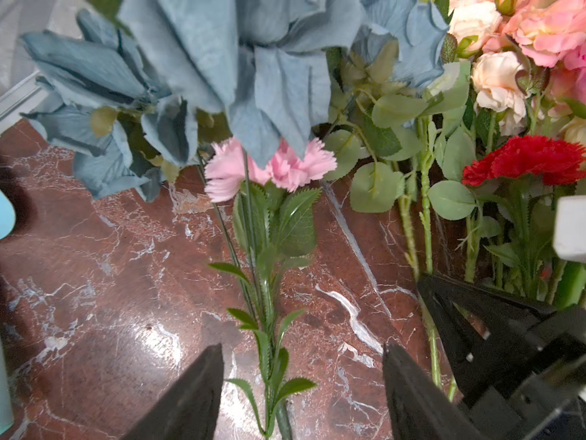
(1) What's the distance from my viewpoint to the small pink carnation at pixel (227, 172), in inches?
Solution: 5.2 in
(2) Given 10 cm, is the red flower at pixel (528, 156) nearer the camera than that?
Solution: Nope
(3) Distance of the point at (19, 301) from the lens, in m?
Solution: 0.186 m
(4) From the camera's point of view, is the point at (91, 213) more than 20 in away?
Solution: Nope
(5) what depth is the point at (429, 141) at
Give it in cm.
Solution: 20.3 cm
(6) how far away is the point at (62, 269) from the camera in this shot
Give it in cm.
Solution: 19.2 cm
